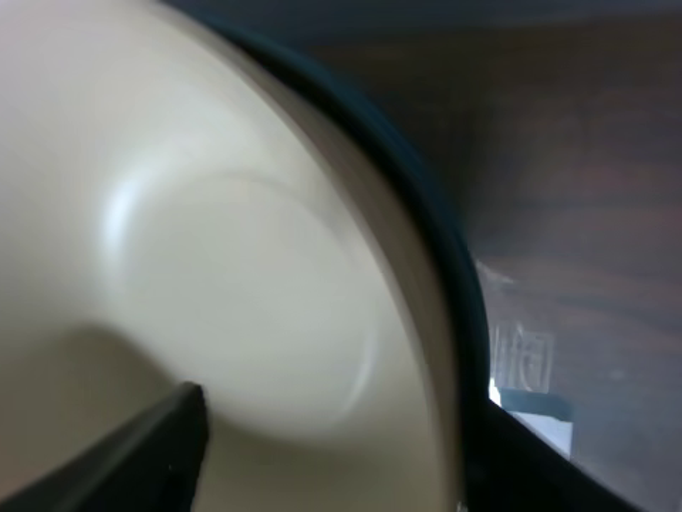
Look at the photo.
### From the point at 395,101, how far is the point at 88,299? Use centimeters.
12.5

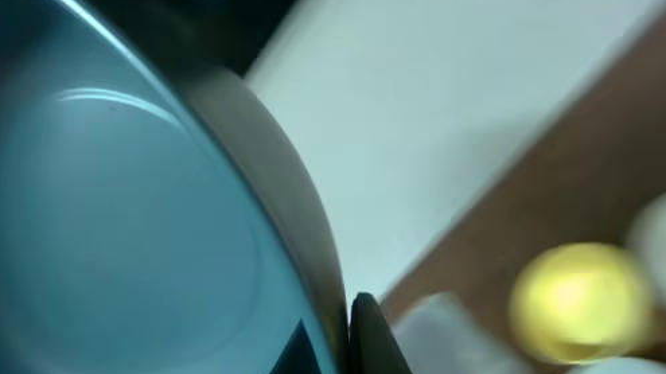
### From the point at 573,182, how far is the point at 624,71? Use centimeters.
16.4

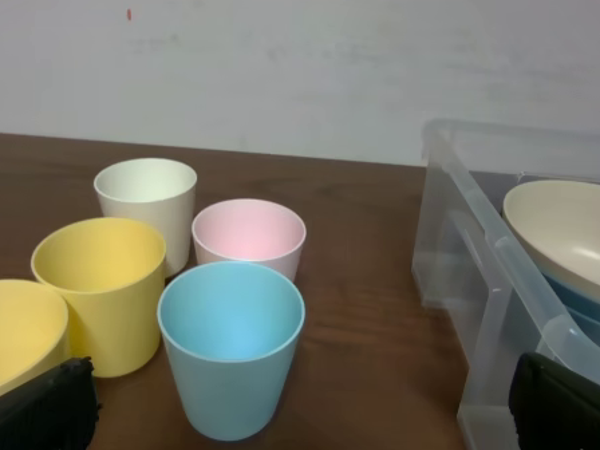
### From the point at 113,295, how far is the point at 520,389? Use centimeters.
20.9

